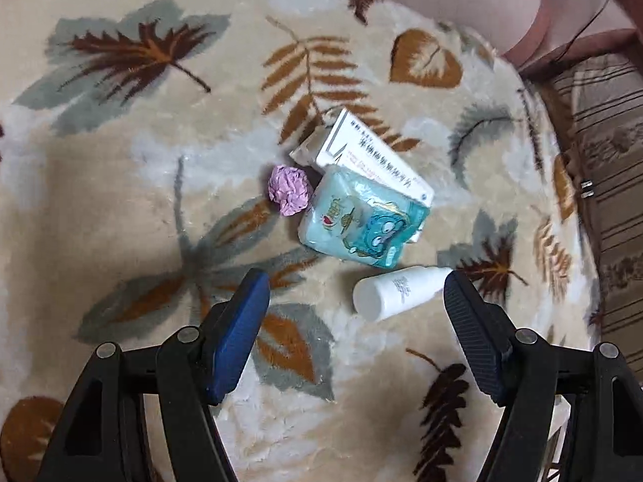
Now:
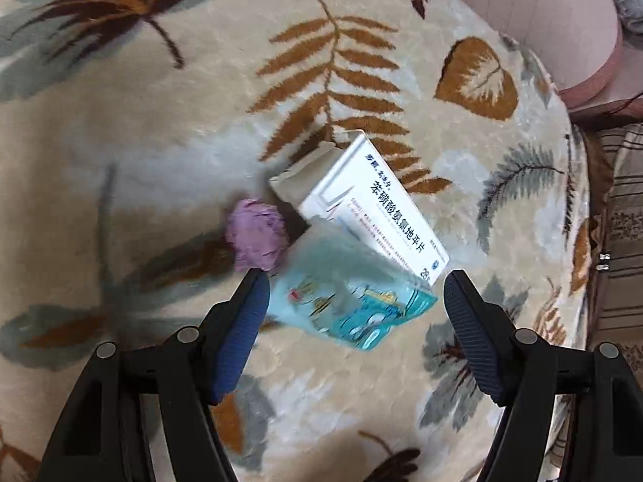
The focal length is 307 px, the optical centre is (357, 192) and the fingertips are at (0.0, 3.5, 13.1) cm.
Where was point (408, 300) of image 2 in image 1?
[407, 209]
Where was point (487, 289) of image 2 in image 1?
[476, 220]
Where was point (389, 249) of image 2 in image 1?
[384, 183]
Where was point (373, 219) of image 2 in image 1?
[366, 164]
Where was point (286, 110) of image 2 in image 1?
[287, 110]
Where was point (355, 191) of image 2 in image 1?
[349, 146]
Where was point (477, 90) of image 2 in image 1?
[423, 69]
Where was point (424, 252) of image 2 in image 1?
[412, 187]
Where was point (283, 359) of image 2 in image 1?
[328, 287]
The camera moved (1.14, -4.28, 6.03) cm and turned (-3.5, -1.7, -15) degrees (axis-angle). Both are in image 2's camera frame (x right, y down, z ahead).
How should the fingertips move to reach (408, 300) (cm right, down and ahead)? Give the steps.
Match in image 1: (407, 209)
Lens distortion: small
With the camera's turn undone = (407, 209) rotated by (3.5, 1.7, 15) degrees = (412, 204)
Shift in y = 204 - 300 = -96 px
Pixels from centre = 204 - 192 = 12 px
Depth = (focal length * move down - pixels from centre * move ahead) / shift = (307 * (-4.28) - 12 * 6.03) / (-96) = (-1313.96 - 72.36) / (-96) = -1386.32 / (-96) = 14.4 cm
Right of the camera ≈ 2.5 cm
Down from the camera ≈ 5.3 cm
From the fingertips = (right, down, depth) - fingertips = (2.5, 5.3, 14.4) - (0.0, 3.5, 13.1) = (2.5, 1.8, 1.3) cm
Would the fingertips close on that exact spot? no
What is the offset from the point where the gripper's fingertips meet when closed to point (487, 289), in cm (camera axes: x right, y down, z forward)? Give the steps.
Match in image 1: (476, 220)
Lens distortion: too large to triangulate
Depth by eye ≈ 24.7 cm
Right of the camera ≈ 11.5 cm
Down from the camera ≈ 8.6 cm
From the fingertips = (right, down, depth) - fingertips = (11.5, 8.6, 24.7) - (0.0, 3.5, 13.1) = (11.5, 5.1, 11.6) cm
Would the fingertips close on that exact spot? no
